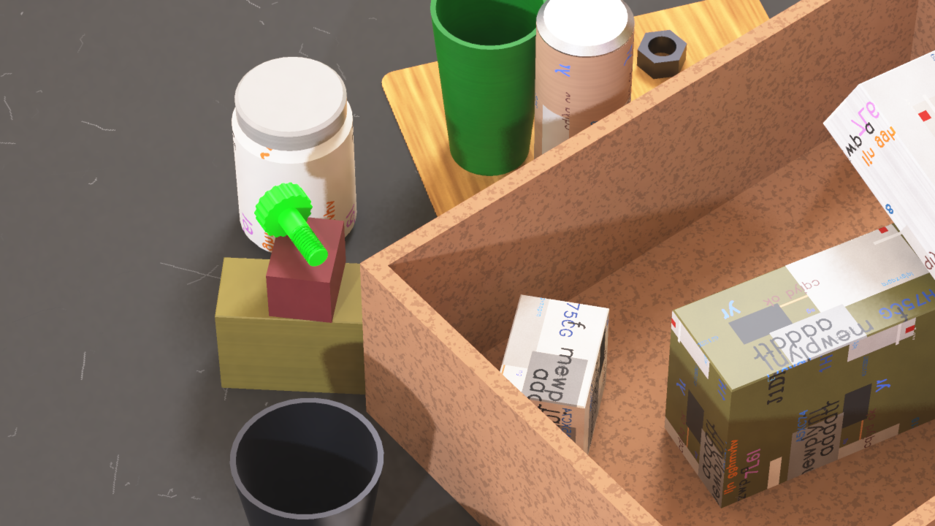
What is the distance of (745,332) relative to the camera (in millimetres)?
1631

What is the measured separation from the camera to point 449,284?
1.68 metres

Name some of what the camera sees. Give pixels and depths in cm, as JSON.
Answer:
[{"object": "box", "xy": [803, 364], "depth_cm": 161.9}]

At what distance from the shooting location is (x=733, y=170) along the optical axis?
1805 mm

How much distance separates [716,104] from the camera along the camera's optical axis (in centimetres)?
175.0

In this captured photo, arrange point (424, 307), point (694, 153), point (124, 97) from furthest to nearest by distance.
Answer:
point (124, 97), point (694, 153), point (424, 307)

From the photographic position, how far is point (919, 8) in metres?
1.83

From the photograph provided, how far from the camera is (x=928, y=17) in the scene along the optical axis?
1826 millimetres

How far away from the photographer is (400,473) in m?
1.70

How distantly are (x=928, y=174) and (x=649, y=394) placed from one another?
0.21 metres

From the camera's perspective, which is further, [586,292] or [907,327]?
[586,292]

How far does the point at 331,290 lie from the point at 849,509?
293 mm

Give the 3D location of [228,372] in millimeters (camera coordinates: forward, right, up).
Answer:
(1729, -128, -59)

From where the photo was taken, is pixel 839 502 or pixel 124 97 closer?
pixel 839 502

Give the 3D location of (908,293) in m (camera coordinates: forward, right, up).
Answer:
(1.648, 0.225, -0.015)

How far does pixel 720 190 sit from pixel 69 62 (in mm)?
396

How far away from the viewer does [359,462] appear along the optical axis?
1.64 m

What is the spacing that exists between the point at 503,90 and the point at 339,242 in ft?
0.50
